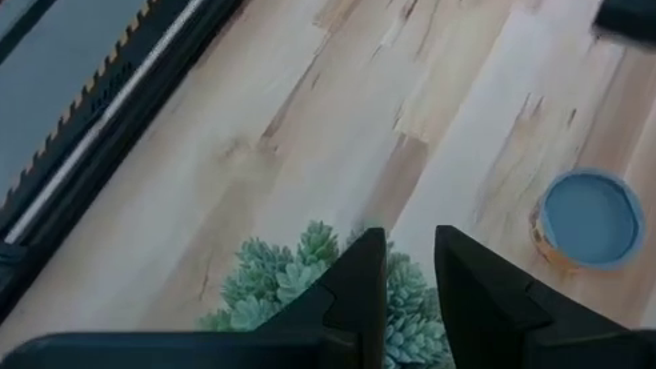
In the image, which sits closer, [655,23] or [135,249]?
[655,23]

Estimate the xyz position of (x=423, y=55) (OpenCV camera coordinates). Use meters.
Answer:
(0.082, -0.111, 0.360)

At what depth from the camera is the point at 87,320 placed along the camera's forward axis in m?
0.34

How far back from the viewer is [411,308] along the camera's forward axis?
19.6 cm

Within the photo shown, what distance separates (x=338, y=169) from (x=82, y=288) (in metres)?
0.22

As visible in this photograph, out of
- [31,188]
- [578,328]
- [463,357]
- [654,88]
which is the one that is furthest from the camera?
[31,188]

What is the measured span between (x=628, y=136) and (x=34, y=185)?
18.34 inches

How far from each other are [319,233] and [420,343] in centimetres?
7.4

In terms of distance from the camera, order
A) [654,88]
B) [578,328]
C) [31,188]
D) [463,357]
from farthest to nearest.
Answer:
[31,188] > [654,88] > [463,357] > [578,328]

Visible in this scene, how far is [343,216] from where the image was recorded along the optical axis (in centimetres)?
32.9

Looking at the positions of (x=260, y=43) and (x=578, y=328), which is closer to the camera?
(x=578, y=328)

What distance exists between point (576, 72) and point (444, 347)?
0.26 metres

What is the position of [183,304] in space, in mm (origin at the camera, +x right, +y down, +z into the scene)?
(-105, 88, 332)

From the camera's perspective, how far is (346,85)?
0.36 meters

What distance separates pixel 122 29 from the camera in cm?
159.7

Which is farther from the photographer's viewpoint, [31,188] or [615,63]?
[31,188]

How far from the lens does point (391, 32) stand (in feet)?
1.22

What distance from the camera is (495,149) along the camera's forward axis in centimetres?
32.3

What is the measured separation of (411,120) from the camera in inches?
13.51

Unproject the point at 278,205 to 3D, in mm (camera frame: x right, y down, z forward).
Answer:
(-38, 16, 342)

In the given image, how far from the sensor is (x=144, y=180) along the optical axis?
0.37m

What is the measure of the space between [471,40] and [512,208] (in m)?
0.15

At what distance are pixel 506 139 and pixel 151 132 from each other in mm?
295
